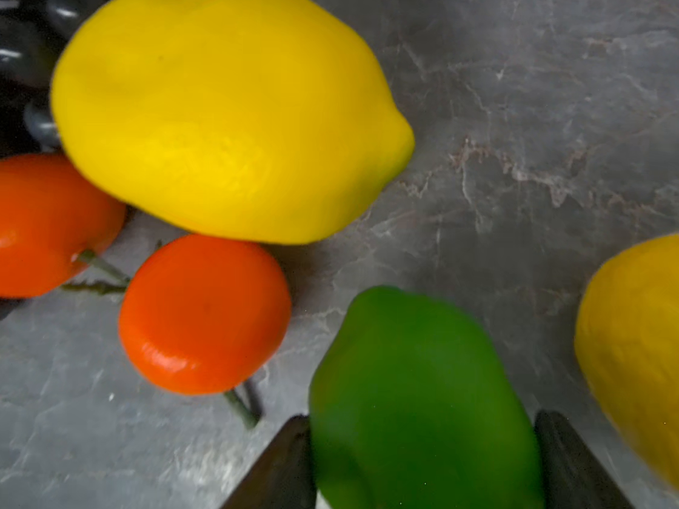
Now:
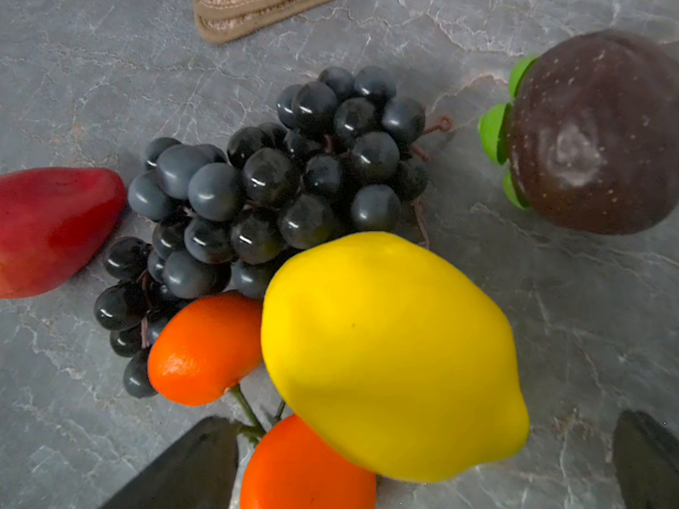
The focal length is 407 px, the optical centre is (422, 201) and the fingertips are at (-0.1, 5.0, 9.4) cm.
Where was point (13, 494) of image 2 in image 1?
out of view
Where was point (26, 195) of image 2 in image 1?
out of view
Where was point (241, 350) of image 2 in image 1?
[76, 208]
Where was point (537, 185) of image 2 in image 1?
out of view
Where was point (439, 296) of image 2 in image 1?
[265, 6]
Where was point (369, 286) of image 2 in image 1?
[171, 16]
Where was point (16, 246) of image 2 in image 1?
out of view
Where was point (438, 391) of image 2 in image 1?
[291, 104]
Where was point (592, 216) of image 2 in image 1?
out of view
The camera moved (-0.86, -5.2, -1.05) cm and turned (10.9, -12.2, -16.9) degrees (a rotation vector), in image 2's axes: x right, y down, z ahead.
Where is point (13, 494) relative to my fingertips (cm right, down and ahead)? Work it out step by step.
Same point in image 1: out of view, so can't triangulate
Depth by eye ≈ 19.1 cm
Right of the camera ≈ -19.3 cm
Down from the camera ≈ 12.9 cm
Offset = (right, down, depth) − fingertips = (-19.3, 12.9, 19.1) − (-0.1, 5.0, 9.4) = (-19.2, 7.9, 9.7) cm
Would the fingertips close on that exact spot? no
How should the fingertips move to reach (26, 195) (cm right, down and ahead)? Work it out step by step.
Same point in image 1: out of view, so can't triangulate
Depth by eye ≈ 19.9 cm
Right of the camera = (x − centre x) × depth / focal length = (26 − 422) × 19.9 / 407 = -19.4 cm
Down from the camera = (y − centre y) × depth / focal length = (195 − 201) × 19.9 / 407 = -0.3 cm
Offset = (right, down, depth) − fingertips = (-19.4, -0.3, 19.9) − (-0.1, 5.0, 9.4) = (-19.3, -5.3, 10.5) cm
Would the fingertips close on that exact spot? no
